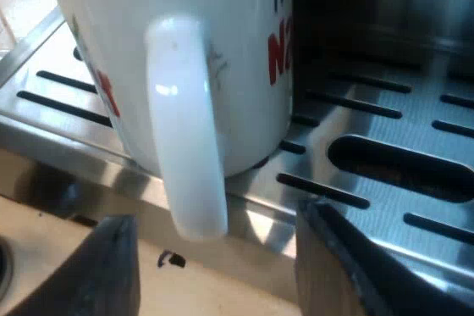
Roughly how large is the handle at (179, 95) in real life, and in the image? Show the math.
Physical span ≈ 6.2 cm
Edges: (169, 17), (200, 240)
Apparent span = √((200 - 169)² + (240 - 17)²) = 225 px
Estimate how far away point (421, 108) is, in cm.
22.2
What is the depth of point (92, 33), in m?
0.154
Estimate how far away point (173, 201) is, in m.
0.135
